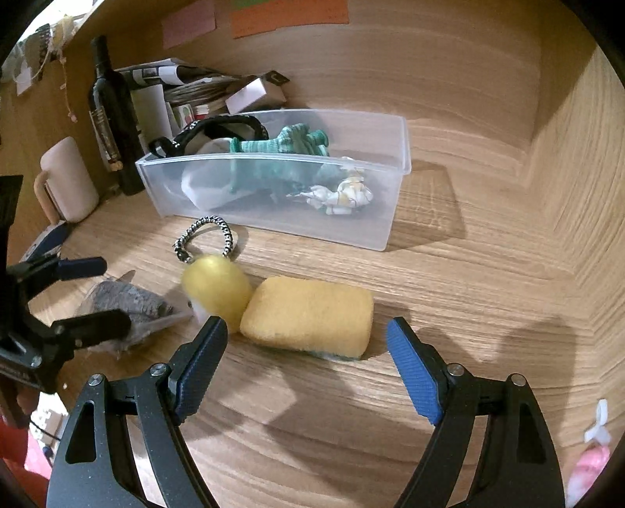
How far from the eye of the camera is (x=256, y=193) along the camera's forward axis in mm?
183

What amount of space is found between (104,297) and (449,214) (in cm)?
30.4

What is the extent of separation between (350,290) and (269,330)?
4.6 centimetres

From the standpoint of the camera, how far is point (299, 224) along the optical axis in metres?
0.194

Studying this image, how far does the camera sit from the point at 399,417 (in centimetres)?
10.0

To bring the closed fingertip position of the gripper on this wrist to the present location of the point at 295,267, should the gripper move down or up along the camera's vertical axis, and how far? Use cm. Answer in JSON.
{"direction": "up", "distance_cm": 3.0}

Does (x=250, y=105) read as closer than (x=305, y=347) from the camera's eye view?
No

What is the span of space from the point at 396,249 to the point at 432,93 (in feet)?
0.928

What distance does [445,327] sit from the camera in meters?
0.133

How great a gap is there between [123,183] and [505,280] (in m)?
0.509

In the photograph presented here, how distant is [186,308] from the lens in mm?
158

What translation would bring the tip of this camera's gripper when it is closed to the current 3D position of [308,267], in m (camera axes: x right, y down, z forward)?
(0.000, -0.030, 0.049)

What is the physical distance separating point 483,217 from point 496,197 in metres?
0.073

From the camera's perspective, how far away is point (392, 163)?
26.5 cm

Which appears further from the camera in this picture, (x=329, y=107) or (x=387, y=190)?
(x=329, y=107)

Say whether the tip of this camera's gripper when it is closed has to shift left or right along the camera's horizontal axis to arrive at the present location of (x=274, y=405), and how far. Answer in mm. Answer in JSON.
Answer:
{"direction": "left", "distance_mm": 19}

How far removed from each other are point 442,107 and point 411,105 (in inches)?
1.99

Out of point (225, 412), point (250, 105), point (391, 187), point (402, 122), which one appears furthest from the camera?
point (250, 105)

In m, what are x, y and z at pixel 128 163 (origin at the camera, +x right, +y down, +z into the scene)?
(-0.278, -0.149, 0.277)

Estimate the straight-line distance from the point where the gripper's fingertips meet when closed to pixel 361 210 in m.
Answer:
0.086

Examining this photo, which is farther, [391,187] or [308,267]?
[308,267]

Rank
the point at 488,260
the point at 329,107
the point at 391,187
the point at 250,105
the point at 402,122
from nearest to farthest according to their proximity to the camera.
the point at 391,187, the point at 488,260, the point at 402,122, the point at 250,105, the point at 329,107

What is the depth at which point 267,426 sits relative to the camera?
10.2cm

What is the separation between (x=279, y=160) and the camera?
152mm

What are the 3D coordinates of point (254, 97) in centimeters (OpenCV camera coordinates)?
(-7.9, -24.2, 29.5)

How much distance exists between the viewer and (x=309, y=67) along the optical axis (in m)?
0.297

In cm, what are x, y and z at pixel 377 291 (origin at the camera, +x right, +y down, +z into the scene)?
(4.8, 2.2, 15.8)
